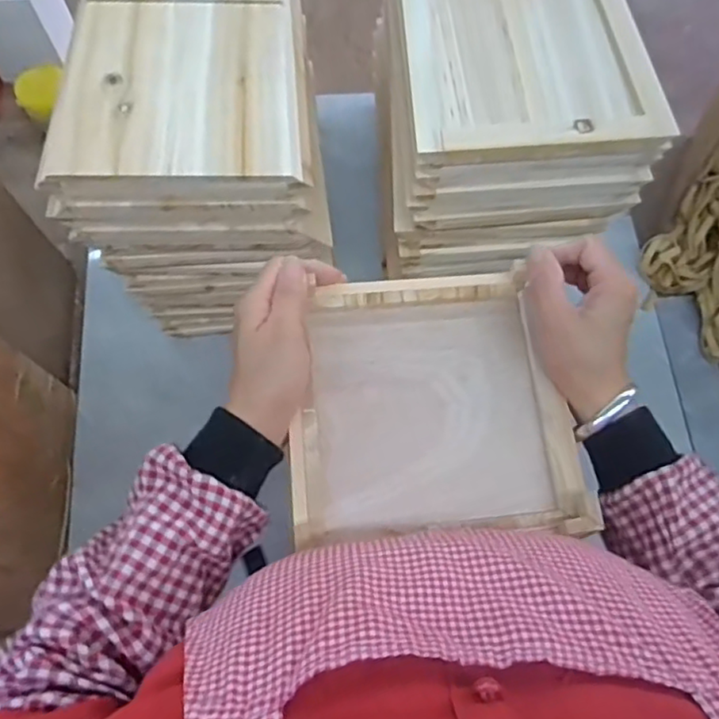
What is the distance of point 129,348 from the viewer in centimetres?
82.0

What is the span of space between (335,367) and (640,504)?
22.8 centimetres

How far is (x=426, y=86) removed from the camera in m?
0.567

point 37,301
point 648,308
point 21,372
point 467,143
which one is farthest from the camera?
point 648,308

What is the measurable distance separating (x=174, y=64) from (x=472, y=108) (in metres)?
0.278

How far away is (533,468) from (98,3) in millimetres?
582

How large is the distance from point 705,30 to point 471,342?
0.988 metres

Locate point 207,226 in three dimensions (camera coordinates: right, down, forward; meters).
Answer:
(-0.146, -0.127, 0.595)

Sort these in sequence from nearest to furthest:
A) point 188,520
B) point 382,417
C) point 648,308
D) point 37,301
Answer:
point 188,520, point 382,417, point 37,301, point 648,308

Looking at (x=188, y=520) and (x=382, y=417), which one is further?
(x=382, y=417)

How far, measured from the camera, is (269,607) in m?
0.274

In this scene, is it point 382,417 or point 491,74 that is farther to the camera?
point 491,74

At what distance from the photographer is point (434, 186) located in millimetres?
587

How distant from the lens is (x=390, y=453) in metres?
0.429

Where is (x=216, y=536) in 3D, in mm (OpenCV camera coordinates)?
(-85, 105, 360)

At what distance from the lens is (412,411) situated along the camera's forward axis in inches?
17.29

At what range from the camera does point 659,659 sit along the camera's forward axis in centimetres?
23.9

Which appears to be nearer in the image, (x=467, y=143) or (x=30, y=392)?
(x=467, y=143)

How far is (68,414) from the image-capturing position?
30.57 inches

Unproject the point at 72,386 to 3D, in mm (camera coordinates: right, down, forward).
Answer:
(-378, 37, 813)

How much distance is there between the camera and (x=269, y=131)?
55.1cm

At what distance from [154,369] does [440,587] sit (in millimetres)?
626

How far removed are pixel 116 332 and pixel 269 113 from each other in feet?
1.331
